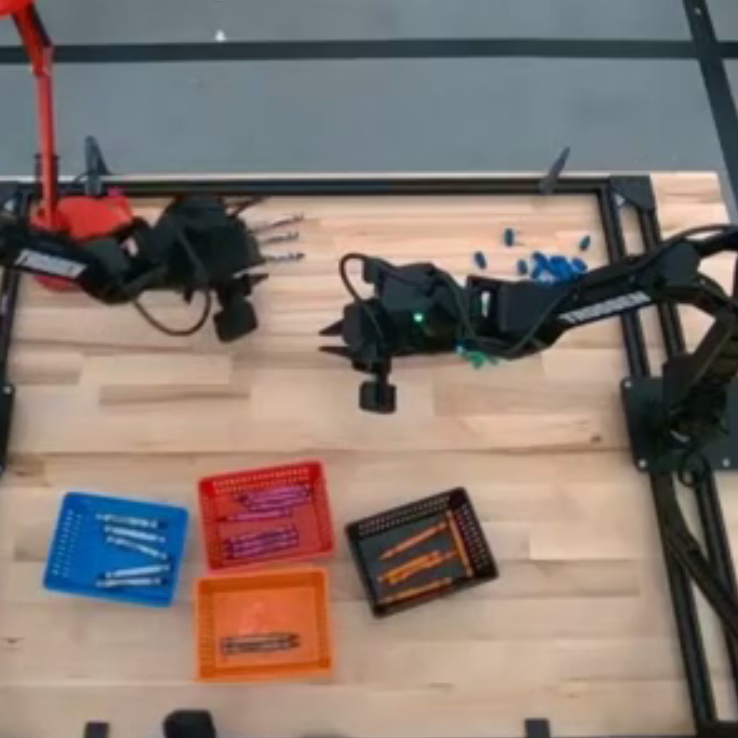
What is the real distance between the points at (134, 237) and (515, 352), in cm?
44.8
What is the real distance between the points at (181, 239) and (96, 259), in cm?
10.1
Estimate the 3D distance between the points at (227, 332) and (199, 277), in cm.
8.3
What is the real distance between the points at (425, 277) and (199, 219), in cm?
26.8
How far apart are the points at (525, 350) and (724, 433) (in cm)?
29.6
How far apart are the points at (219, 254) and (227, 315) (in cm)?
8.1
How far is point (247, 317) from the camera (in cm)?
100.8
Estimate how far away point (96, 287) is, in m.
0.880
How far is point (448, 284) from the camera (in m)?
0.808
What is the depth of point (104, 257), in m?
0.877
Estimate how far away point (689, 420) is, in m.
0.915
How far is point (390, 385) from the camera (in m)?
0.934
